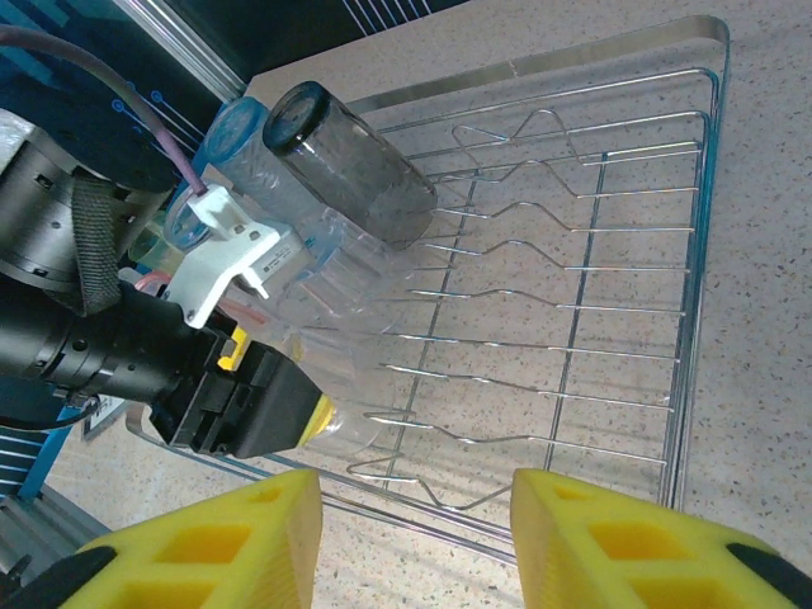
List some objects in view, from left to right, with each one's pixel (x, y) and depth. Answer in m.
1. clear plastic cup: [344, 289], 0.371 m
2. metal wire dish rack: [558, 330], 0.359 m

